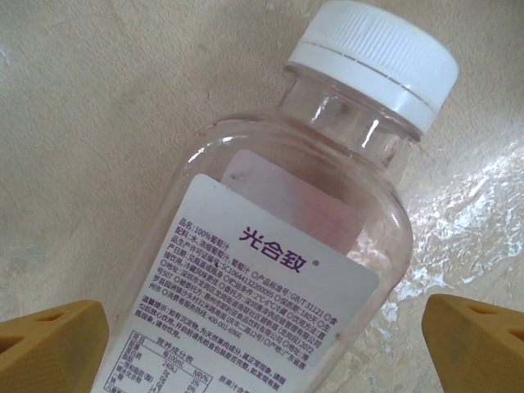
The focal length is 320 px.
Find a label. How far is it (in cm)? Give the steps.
Pixel: (244, 302)
Edge pixels: (145, 281), (315, 364)
Size in the image = √((315 − 145)² + (364 − 281)²) = 189 px
Actual size ≈ 5.5 cm
Distance from the camera = focal length × actual size / size in the image = 320 × 5.5 / 189 = 9.3 cm
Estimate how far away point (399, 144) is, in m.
0.112
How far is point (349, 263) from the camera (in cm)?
8.1
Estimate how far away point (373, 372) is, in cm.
14.7
